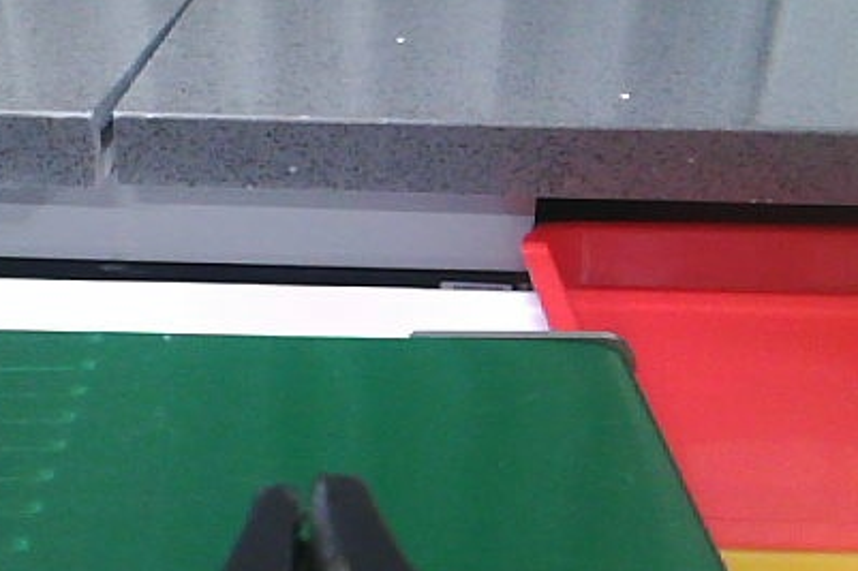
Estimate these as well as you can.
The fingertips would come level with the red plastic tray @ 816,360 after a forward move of 35.6 centimetres.
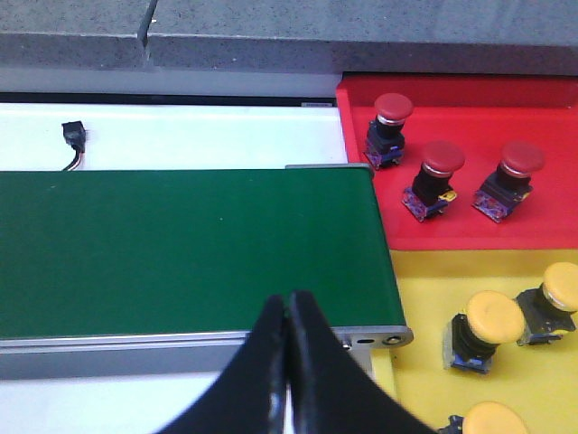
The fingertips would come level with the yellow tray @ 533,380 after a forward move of 18.2 centimetres.
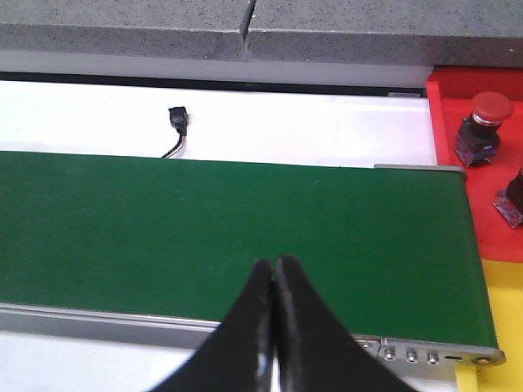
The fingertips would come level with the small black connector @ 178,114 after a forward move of 41.3 centimetres.
